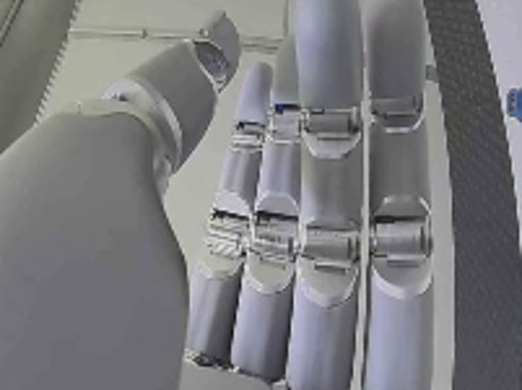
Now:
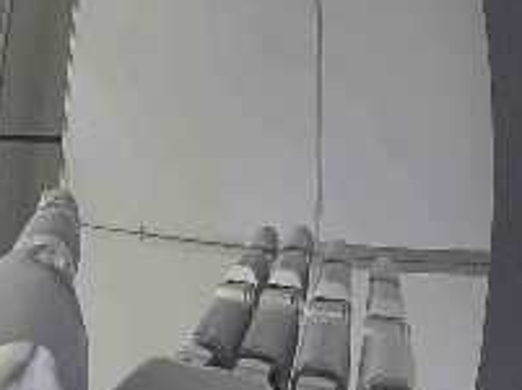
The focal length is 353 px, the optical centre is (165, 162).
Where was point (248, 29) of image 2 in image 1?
[208, 153]
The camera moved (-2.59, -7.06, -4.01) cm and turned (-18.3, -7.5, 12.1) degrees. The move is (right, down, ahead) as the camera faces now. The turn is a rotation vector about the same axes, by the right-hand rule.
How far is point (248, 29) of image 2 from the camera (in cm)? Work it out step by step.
Match in image 1: (208, 153)
Lens distortion: too large to triangulate
Depth by eye ~ 102.1 cm
